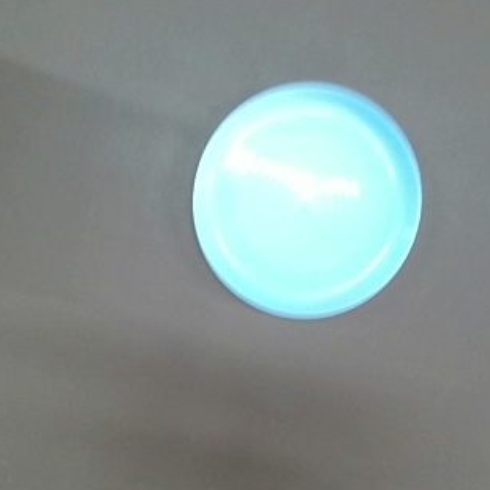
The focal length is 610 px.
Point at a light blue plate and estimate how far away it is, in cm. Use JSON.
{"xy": [305, 199], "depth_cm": 50.9}
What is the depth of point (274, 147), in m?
0.501
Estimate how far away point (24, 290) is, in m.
0.527
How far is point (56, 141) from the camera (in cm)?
50.9
